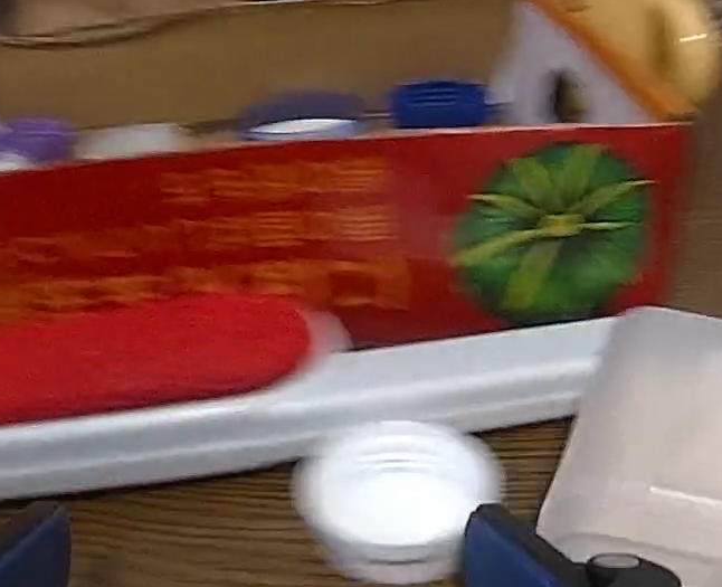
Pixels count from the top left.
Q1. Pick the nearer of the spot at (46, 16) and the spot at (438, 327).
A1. The spot at (438, 327)

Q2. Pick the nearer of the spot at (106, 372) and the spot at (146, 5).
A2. The spot at (106, 372)

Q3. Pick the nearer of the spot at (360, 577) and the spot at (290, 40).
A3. The spot at (360, 577)

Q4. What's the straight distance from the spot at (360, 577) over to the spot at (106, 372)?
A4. 8.1 centimeters

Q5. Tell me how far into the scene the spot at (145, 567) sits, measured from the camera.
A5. 18.2 centimeters

